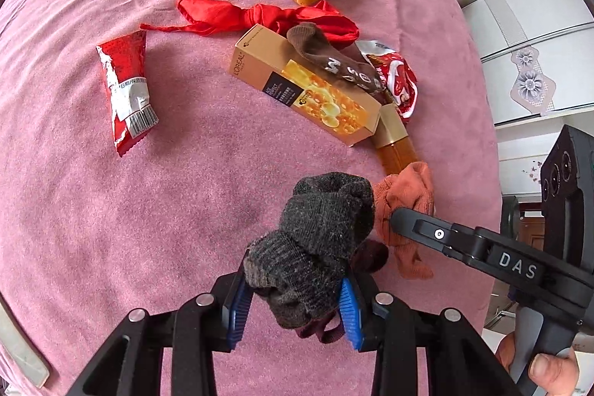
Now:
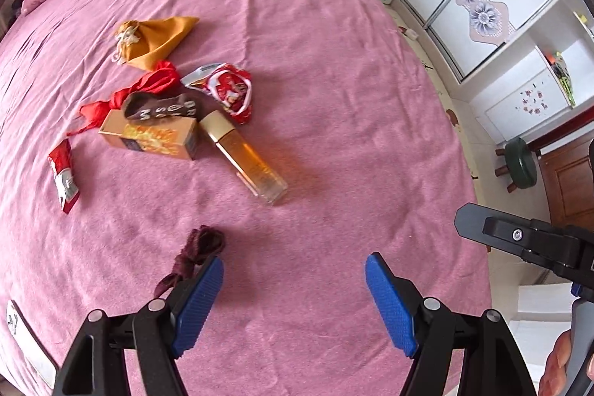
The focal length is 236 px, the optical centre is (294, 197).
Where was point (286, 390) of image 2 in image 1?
[357, 395]
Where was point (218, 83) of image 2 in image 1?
[396, 73]
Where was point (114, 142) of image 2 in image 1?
[241, 71]
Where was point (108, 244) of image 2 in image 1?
[201, 228]
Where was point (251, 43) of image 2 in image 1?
[402, 38]
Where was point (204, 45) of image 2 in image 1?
[357, 11]
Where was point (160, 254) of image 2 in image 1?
hidden
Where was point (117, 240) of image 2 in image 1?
[220, 224]
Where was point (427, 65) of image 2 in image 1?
hidden
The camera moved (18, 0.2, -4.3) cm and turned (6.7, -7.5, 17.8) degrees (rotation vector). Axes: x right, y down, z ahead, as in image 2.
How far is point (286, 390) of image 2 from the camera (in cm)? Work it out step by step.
Match in image 1: (357, 395)
Lens distortion: too large to triangulate
Depth ≈ 19.9 cm
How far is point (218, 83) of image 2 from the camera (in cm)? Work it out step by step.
Match in image 1: (396, 73)
Lens distortion: too large to triangulate
Depth ≈ 24.4 cm
